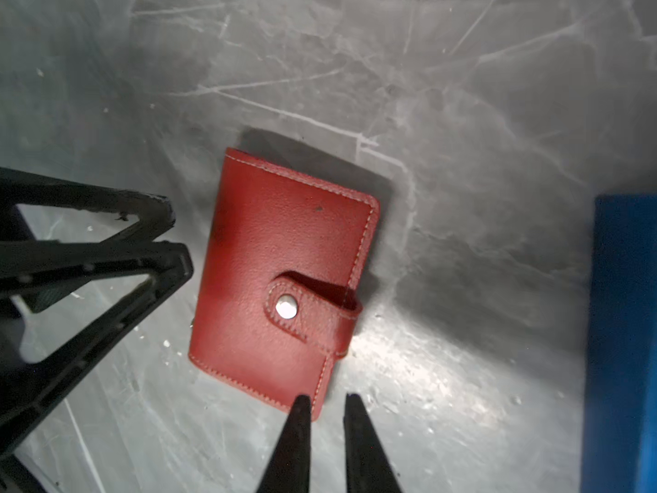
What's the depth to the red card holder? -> 12.9 centimetres
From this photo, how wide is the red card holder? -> 7.3 centimetres
